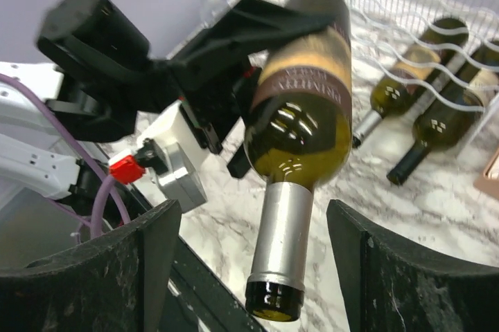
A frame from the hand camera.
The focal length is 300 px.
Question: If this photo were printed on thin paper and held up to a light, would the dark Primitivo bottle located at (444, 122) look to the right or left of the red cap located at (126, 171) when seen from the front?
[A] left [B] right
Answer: B

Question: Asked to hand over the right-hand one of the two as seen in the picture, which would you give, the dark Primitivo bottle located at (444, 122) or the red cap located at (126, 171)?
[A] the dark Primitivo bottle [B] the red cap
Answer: A

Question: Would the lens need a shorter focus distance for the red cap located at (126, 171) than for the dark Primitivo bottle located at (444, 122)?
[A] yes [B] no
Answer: A

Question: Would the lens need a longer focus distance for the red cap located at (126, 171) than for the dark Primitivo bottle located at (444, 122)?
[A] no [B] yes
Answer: A

